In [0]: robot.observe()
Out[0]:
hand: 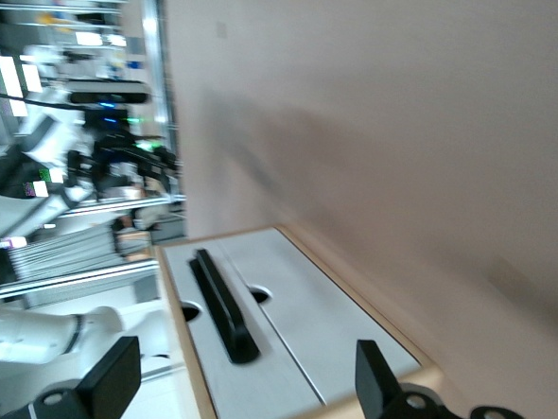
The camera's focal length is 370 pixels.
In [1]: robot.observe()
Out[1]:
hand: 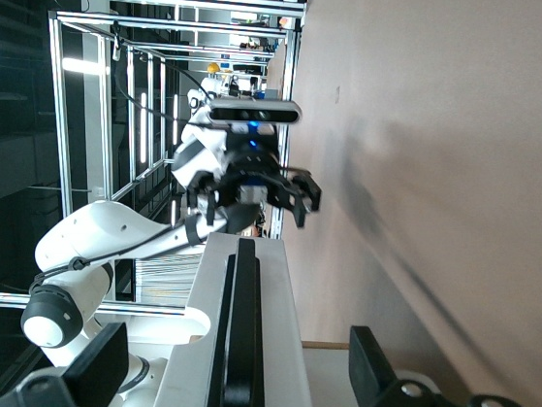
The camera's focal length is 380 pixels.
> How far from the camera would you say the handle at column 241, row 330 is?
8.3 inches
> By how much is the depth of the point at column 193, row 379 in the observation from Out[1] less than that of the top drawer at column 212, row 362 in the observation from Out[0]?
4.9 inches
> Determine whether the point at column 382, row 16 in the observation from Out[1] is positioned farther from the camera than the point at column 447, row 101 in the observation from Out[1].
yes
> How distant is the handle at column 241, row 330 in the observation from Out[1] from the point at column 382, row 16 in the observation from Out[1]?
16.5 inches
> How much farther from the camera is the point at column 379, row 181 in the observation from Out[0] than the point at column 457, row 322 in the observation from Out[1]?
3.8 inches
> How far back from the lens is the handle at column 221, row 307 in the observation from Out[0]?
14.7 inches
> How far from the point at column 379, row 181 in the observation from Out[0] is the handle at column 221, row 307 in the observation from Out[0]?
8.0 inches
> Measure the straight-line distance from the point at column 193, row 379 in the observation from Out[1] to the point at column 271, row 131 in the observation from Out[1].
12.1 inches
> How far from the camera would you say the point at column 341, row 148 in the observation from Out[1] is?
24.0 inches
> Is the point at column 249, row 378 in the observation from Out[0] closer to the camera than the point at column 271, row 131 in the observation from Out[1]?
yes
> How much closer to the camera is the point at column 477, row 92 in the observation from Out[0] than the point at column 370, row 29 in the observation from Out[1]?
10.1 inches
